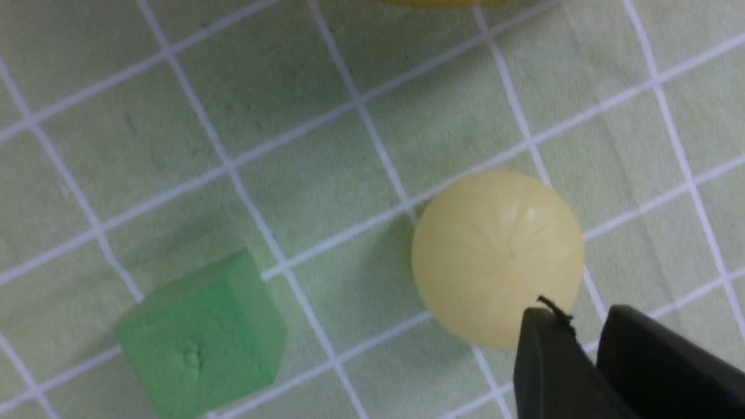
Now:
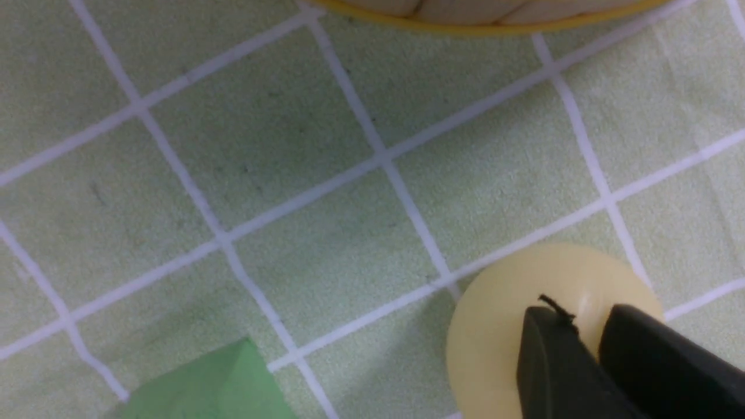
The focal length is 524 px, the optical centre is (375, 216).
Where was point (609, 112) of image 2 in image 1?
[530, 72]
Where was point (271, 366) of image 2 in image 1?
[264, 275]
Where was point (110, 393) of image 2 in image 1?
[128, 295]
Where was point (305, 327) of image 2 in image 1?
[293, 239]
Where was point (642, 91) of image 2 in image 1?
[555, 56]
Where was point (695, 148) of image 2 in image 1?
[596, 101]
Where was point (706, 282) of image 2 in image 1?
[609, 209]
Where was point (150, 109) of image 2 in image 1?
[176, 55]
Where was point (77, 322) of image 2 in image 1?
[106, 232]
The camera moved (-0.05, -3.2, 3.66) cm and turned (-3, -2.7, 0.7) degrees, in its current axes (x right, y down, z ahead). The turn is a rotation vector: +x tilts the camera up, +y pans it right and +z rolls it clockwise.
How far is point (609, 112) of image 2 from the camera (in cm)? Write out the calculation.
In image 1: (530, 72)
Lens distortion: small
Corrected for the turn = (530, 72) rotated by (3, 2.7, -0.7) degrees = (558, 37)
Parallax in y = 37 - 112 = -75 px
Pixels from centre = 37 - 216 = -179 px
Depth = (focal length * move down - pixels from centre * move ahead) / parallax = (524 * (-3.2) - (-179) * 3.66) / (-75) = (-1676.8 - (-655.14)) / (-75) = -1021.66 / (-75) = 13.6 cm
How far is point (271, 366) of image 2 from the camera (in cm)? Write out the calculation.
In image 1: (264, 275)
Lens distortion: small
Corrected for the turn = (264, 275) rotated by (3, 2.7, -0.7) degrees = (291, 248)
Parallax in y = 248 - 366 = -118 px
Pixels from centre = 248 - 216 = 32 px
Depth = (focal length * move down - pixels from centre * move ahead) / parallax = (524 * (-3.2) - 32 * 3.66) / (-118) = (-1676.8 - 117.12) / (-118) = -1793.92 / (-118) = 15.2 cm
